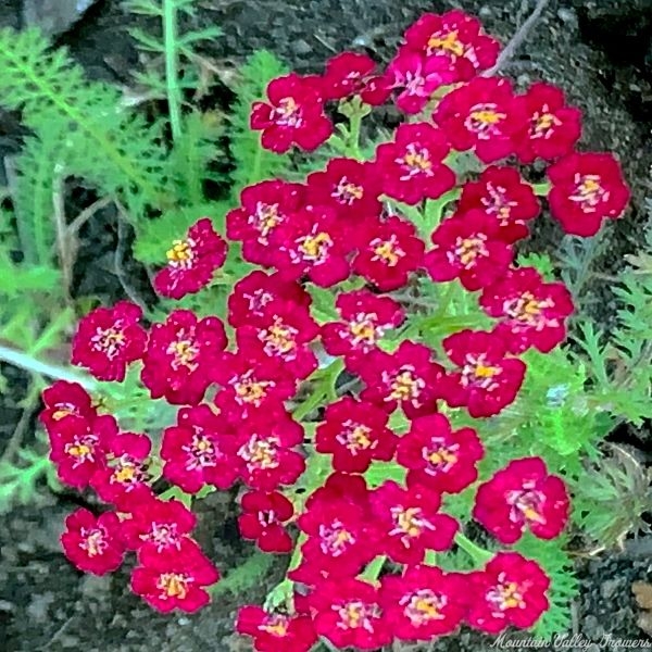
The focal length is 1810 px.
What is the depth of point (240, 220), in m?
0.172
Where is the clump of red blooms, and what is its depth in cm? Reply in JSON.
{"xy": [367, 350], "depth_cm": 16.5}
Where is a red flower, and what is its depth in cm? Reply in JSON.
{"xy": [453, 41], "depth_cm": 17.4}
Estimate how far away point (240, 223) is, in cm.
17.2
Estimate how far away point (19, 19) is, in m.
0.244
